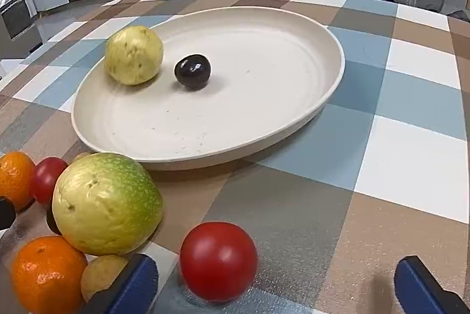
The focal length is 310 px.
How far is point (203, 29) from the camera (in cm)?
26.5
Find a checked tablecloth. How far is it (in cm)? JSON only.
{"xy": [412, 151], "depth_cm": 17.2}
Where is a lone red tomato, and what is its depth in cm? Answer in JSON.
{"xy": [218, 262], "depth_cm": 10.8}
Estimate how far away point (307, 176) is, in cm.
16.5
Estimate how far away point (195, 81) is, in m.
0.21
